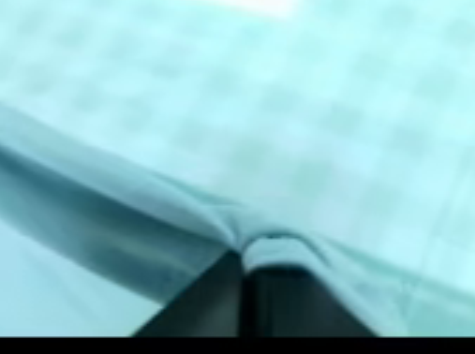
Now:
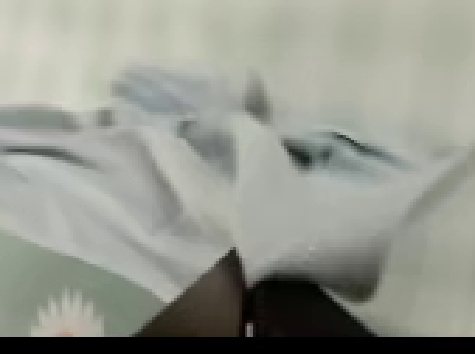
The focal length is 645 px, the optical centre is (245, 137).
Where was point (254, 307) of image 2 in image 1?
on the gripper
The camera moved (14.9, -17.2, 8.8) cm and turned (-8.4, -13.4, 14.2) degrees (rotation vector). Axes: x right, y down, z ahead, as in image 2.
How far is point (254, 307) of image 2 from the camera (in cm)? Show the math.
In image 1: it moves with the camera, so can't triangulate
Depth by eye ≈ 17.7 cm
